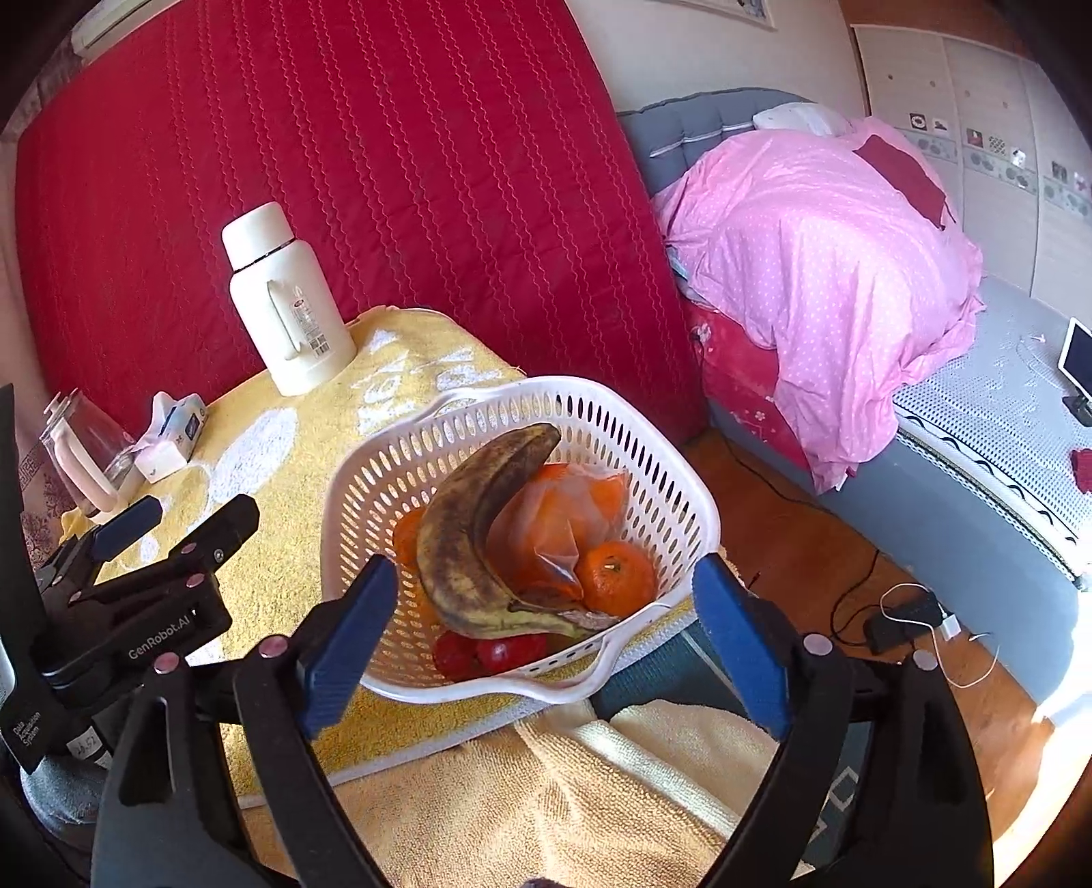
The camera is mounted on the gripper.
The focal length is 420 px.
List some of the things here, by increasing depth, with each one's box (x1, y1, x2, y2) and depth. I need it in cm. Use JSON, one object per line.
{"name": "brown banana", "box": [417, 423, 589, 639], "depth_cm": 15.7}
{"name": "orange fruit", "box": [575, 540, 657, 618], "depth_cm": 18.0}
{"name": "orange fruit", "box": [493, 512, 583, 601], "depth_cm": 18.5}
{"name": "white plastic basket", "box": [321, 376, 720, 704], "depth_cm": 18.7}
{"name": "orange fruit", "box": [410, 582, 443, 626], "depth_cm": 20.6}
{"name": "orange fruit", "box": [528, 462, 569, 484], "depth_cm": 21.3}
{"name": "orange fruit", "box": [590, 472, 629, 525], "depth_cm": 21.3}
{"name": "orange fruit", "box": [392, 506, 425, 575], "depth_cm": 21.6}
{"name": "white thermos", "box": [222, 202, 356, 396], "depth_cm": 39.0}
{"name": "pink blanket", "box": [654, 118, 984, 492], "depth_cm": 71.8}
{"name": "red mattress", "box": [684, 301, 810, 473], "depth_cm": 101.8}

